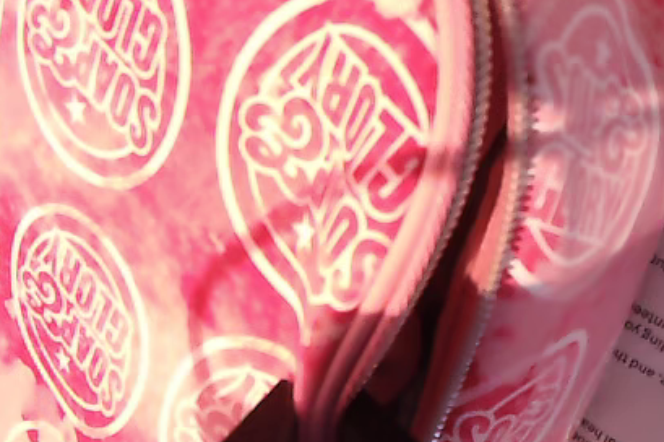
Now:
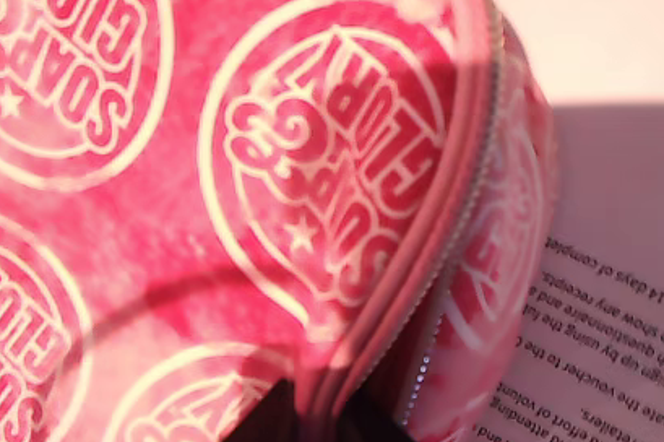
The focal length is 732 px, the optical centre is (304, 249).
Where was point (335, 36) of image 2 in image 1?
moved
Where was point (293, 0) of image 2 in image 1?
moved
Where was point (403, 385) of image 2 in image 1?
moved
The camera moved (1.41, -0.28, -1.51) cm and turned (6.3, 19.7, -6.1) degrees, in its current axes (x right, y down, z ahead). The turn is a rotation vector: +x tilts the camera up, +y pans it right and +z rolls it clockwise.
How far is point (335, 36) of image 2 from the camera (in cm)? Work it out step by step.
Match in image 1: it moved, so can't triangulate
Estimated depth ≈ 12.3 cm
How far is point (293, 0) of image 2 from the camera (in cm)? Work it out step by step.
Match in image 1: it moved, so can't triangulate
Estimated depth ≈ 12.6 cm
